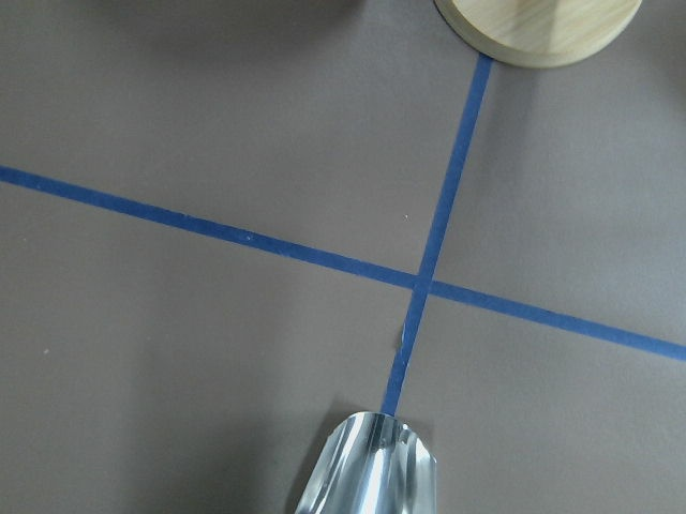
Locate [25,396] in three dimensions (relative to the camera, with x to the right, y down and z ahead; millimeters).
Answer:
(-207, 92, 320)

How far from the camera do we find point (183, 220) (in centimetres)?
32.4

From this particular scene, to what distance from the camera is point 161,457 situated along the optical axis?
0.323 metres

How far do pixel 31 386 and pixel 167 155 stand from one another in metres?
0.174

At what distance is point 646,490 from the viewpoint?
0.333 metres

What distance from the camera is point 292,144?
0.326 metres

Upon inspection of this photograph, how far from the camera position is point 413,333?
0.328 meters

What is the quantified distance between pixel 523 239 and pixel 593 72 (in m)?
0.122

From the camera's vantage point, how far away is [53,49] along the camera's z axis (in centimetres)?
32.1

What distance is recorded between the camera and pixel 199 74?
1.064 ft

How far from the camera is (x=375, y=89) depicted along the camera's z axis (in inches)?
12.91

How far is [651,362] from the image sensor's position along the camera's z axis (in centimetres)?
33.4

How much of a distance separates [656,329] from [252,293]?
0.894 ft

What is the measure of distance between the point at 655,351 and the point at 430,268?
0.163 metres

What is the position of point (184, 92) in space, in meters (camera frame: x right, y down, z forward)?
(-0.104, -0.107, 0.324)

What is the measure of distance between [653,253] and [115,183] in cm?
36.1

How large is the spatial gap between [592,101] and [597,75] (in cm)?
1.8

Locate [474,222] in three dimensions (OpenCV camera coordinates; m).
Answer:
(0.086, -0.022, 0.330)
